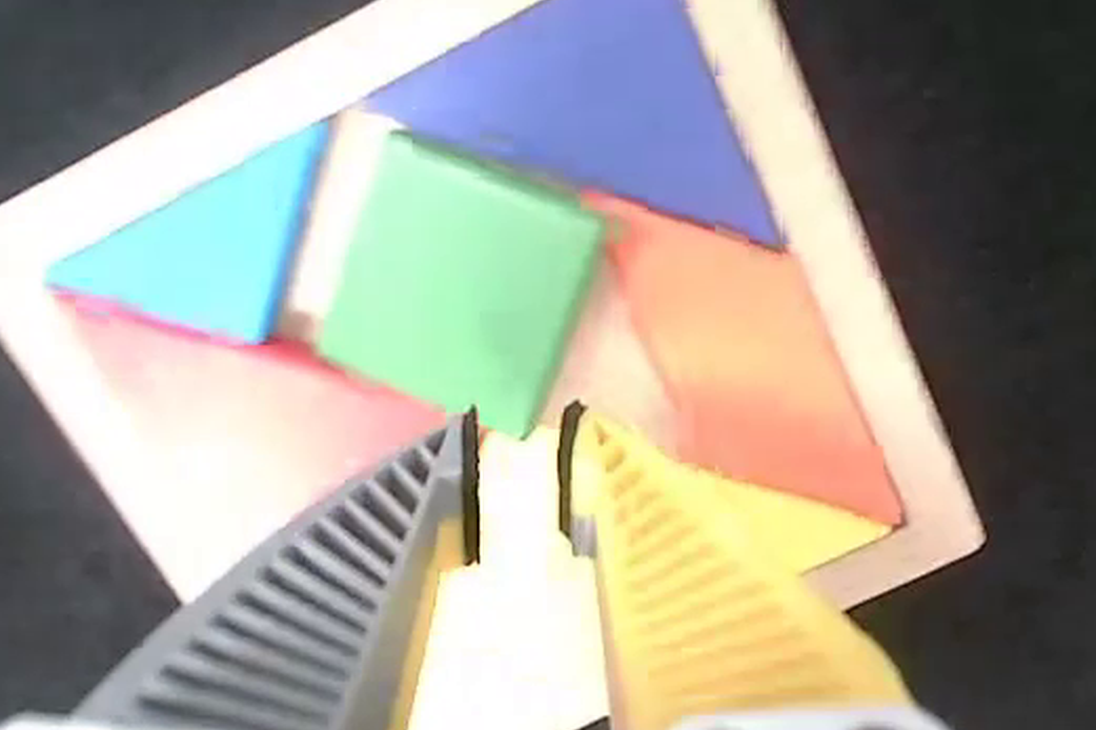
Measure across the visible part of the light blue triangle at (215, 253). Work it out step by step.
True span ≈ 2.5 cm
Opposite edges: (183, 194), (263, 339)
Span in the image = sqrt((263 - 183)^2 + (339 - 194)^2) = 166 px
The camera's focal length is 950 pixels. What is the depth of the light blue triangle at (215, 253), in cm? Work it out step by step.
Distance from the camera = focal length * true span / span in the image = 950 * 2.5 / 166 = 14.3 cm
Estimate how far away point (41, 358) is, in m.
0.151
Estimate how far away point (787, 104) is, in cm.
14.3
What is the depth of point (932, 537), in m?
0.163
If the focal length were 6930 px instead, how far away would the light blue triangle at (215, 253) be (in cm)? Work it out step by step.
Distance from the camera = focal length * true span / span in the image = 6930 * 2.5 / 166 = 104.4 cm
